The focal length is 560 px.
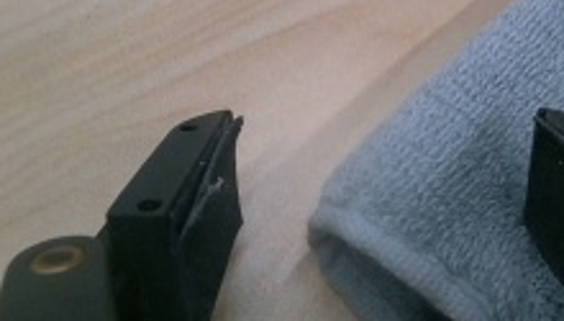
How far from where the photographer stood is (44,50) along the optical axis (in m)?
0.133

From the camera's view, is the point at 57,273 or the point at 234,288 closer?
the point at 57,273

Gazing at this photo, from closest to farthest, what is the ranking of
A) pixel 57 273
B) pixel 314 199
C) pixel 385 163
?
pixel 57 273
pixel 385 163
pixel 314 199

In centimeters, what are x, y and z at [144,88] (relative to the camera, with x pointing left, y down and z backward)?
(3.2, -1.7, -13.2)

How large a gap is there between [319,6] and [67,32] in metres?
0.063

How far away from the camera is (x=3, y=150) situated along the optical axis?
123mm

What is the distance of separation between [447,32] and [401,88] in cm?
2.4

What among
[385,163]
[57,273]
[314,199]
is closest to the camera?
[57,273]

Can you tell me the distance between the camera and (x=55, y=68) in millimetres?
131

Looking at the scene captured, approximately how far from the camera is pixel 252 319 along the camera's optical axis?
11.5cm

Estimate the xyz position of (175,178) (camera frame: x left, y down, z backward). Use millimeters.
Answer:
(14, 2, -78)

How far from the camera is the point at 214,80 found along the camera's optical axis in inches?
5.30

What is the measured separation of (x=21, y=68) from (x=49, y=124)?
16 millimetres

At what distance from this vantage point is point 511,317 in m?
0.090

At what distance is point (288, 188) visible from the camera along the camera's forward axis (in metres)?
0.126

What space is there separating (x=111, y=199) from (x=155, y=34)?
0.042m

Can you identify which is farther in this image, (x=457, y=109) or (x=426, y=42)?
(x=426, y=42)

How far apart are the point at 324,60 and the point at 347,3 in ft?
0.065

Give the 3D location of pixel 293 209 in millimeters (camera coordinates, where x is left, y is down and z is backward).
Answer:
(-3, 11, -124)

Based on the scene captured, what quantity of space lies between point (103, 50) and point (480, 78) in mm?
87

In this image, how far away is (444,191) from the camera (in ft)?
0.307

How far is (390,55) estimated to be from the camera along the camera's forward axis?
0.142m

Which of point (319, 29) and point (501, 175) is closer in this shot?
point (501, 175)
